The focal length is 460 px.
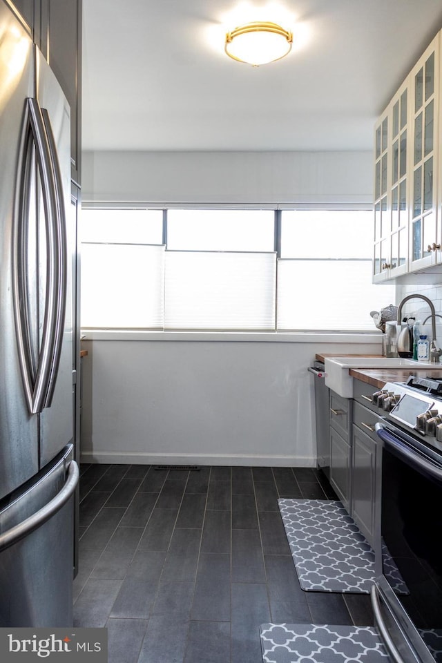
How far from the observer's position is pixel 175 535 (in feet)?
8.21

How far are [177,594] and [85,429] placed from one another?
7.07ft

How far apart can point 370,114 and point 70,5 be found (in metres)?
2.15

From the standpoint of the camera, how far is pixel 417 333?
10.3 feet

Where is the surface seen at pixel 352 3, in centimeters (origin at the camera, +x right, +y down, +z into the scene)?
(59, -146, 205)

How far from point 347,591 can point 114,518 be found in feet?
4.52

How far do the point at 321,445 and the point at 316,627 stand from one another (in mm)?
1794

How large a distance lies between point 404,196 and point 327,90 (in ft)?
2.76

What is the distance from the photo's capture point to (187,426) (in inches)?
152

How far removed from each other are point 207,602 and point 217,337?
222cm

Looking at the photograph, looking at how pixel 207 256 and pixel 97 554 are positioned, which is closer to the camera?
pixel 97 554

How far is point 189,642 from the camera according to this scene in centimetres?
165

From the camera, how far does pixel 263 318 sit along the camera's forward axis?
3.91m

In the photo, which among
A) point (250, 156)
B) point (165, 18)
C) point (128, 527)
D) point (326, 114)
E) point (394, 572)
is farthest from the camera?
point (250, 156)

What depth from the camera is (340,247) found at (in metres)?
3.89

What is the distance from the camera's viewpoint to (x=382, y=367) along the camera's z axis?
258cm

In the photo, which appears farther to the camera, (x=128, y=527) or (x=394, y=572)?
(x=128, y=527)

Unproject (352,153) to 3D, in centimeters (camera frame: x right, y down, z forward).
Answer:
(108, -146, 379)

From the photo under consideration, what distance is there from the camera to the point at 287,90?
2.82 meters

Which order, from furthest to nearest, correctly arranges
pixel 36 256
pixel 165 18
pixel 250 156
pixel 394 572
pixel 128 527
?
pixel 250 156 → pixel 128 527 → pixel 165 18 → pixel 394 572 → pixel 36 256

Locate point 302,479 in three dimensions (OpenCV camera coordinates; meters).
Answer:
(0.62, 1.12, 3.47)

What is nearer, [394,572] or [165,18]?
[394,572]

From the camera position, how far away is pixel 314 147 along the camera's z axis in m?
3.71
